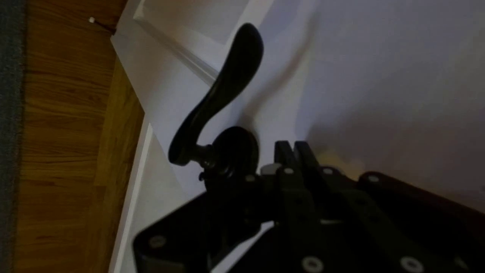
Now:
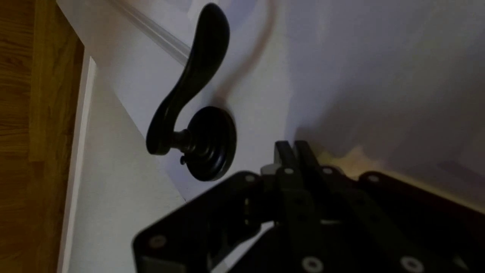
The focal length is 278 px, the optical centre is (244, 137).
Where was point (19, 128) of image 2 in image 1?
[90, 155]
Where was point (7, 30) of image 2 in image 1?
[93, 73]
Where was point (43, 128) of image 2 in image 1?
[109, 156]
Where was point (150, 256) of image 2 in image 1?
on the gripper
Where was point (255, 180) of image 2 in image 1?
on the gripper
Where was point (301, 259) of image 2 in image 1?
on the gripper
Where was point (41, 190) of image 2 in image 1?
[100, 213]
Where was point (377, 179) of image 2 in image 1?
on the gripper
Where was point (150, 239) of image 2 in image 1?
on the gripper
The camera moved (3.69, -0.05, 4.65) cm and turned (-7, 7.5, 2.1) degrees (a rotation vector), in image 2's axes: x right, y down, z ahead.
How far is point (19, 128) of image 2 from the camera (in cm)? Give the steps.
Match in image 1: (90, 155)
Lens distortion: small
Without the rotation = (90, 155) rotated by (7, -7.5, -2.1) degrees = (39, 128)
Disparity in x = 39 − 19 = 20 px
Pixels from centre = 39 − 244 = -205 px
Depth = (focal length × move right − pixels from centre × move ahead) ÷ disparity = (278 × 3.69 − (-205) × 4.65) ÷ 20 = (1025.82 − (-953.25)) ÷ 20 = 1979.07 ÷ 20 = 99.0 cm
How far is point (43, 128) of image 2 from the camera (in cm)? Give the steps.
Match in image 1: (109, 156)
Lens distortion: small
Without the rotation = (109, 156) rotated by (7, -7.5, -2.1) degrees = (61, 128)
Disparity in x = 61 − 43 = 18 px
Pixels from centre = 61 − 244 = -183 px
Depth = (focal length × move right − pixels from centre × move ahead) ÷ disparity = (278 × 3.69 − (-183) × 4.65) ÷ 18 = (1025.82 − (-850.95)) ÷ 18 = 1876.77 ÷ 18 = 104.3 cm
